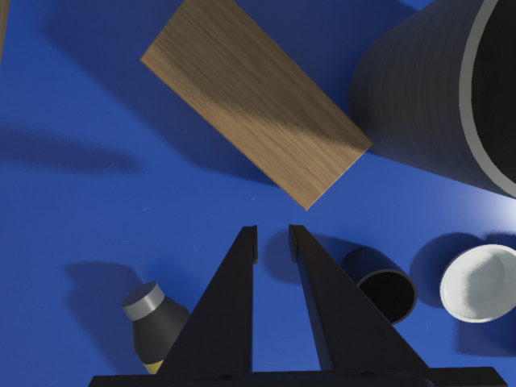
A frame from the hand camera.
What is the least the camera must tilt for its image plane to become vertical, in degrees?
76
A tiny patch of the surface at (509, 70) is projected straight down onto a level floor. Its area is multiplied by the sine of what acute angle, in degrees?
0
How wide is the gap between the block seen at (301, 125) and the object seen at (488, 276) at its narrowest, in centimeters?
13.1
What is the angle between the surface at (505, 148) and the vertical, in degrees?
0
